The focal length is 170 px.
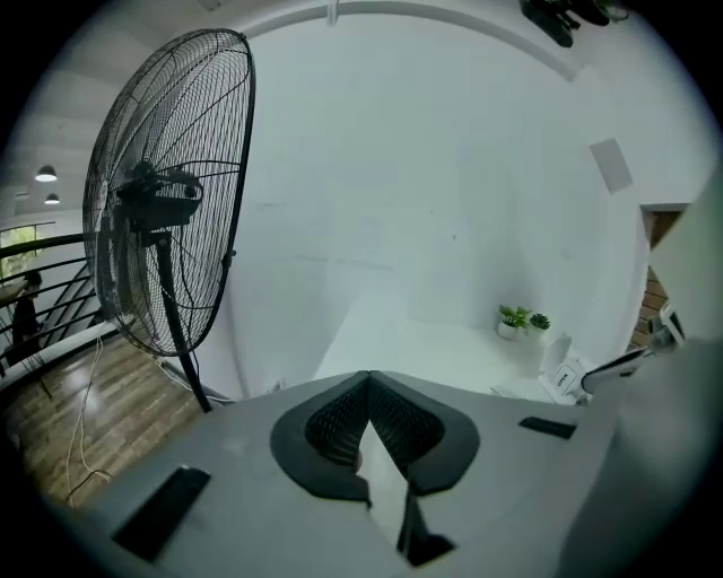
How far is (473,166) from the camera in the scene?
36.6 centimetres

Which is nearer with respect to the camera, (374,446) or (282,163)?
(374,446)

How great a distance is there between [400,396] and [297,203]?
1.675 feet

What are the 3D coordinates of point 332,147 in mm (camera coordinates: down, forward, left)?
(-399, 394, 85)

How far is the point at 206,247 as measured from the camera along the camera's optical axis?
0.492 m

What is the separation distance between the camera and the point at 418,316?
47.6 cm

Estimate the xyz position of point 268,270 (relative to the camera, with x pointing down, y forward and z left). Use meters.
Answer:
(-0.059, 0.489, 0.294)

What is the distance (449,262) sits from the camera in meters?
0.435

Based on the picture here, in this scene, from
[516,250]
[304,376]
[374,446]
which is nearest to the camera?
[374,446]

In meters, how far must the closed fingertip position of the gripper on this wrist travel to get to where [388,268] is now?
0.368

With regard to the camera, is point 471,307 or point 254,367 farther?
point 254,367

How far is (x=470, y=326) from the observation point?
46.5 centimetres

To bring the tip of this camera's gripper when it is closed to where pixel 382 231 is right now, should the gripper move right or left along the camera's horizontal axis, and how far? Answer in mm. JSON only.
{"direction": "right", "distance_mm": 43}

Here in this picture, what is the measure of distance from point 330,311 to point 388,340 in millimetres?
214

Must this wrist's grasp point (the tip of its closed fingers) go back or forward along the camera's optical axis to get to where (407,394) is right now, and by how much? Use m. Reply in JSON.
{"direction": "back", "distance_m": 0.034}

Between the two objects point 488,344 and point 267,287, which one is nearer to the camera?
point 488,344

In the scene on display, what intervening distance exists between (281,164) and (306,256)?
0.298 m

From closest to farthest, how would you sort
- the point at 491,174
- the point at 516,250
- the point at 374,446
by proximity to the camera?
the point at 374,446 < the point at 491,174 < the point at 516,250

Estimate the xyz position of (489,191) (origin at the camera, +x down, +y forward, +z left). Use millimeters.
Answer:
(-276, 376, -356)

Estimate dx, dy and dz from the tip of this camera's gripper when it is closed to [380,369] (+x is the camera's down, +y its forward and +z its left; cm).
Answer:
(7.7, 15.0, -2.0)

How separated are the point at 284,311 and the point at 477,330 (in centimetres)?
59.8

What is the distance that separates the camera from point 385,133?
1.220ft

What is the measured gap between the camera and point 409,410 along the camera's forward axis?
0.068 m

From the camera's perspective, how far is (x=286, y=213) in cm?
44.6

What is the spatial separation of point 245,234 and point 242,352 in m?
0.462

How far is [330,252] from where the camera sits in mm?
460

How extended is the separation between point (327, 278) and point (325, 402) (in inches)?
16.72
